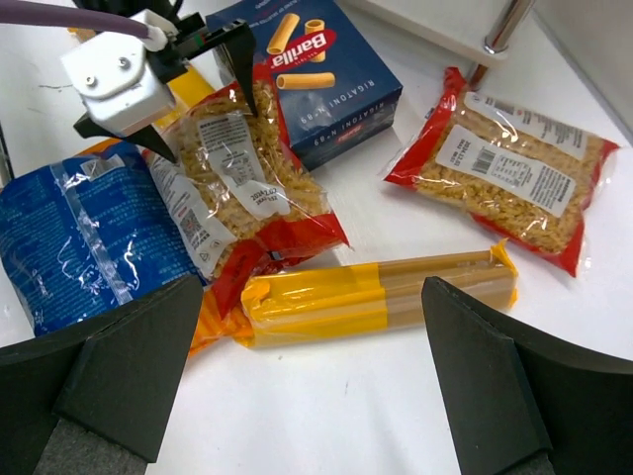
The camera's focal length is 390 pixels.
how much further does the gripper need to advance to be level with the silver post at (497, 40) About 349 millimeters
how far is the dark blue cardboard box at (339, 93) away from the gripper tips About 301 millimeters
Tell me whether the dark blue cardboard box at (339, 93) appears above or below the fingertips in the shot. Above
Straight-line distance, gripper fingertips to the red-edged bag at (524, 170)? About 343 millimeters
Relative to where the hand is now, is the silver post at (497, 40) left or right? Right
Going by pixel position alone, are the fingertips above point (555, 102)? No
